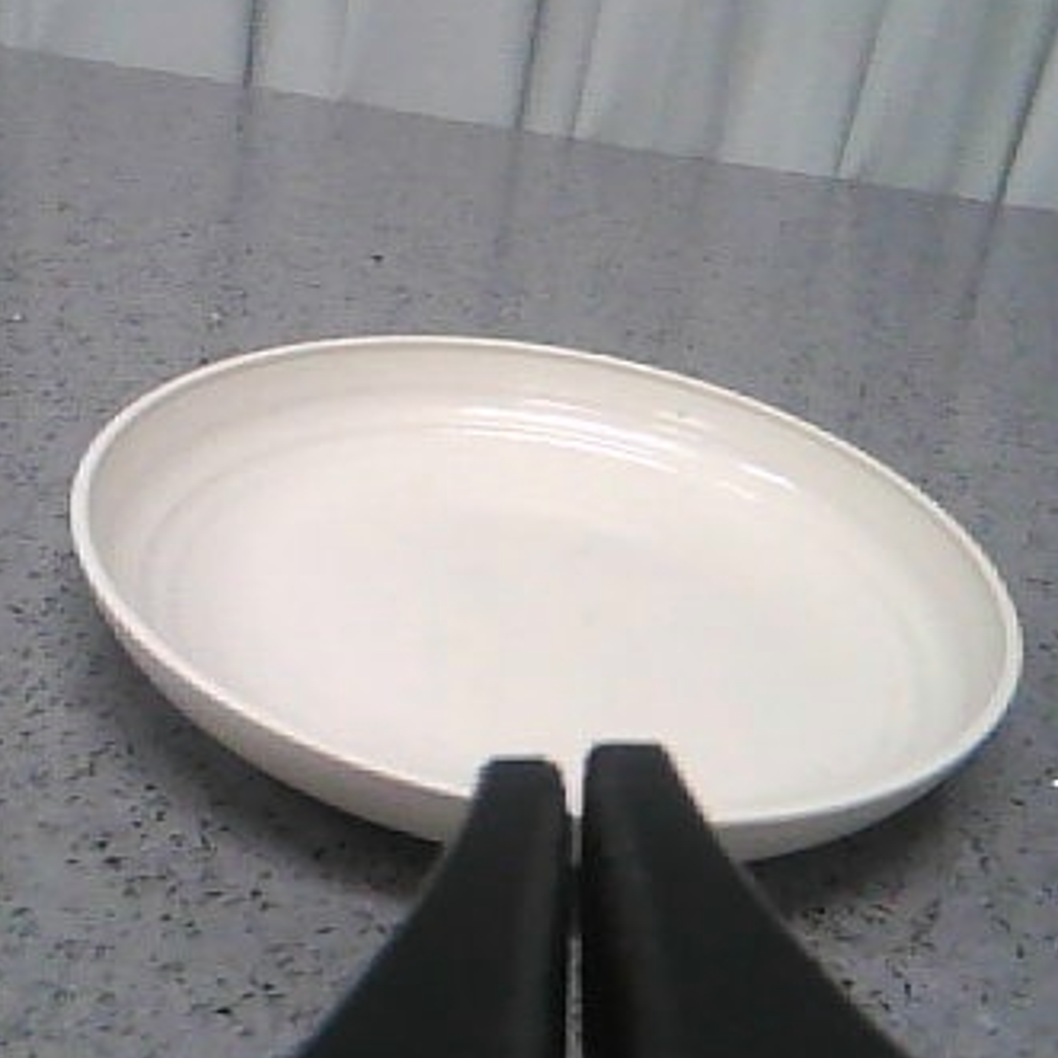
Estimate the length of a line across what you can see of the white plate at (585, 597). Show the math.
Physical size ~ 18.6 cm
Edge pixels: (81, 562), (1022, 628)
Size in pixels = sqrt((1022 - 81)**2 + (628 - 562)**2) = 943 px
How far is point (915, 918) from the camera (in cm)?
28.3
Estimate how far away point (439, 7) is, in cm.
73.5
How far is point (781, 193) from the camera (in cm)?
73.6
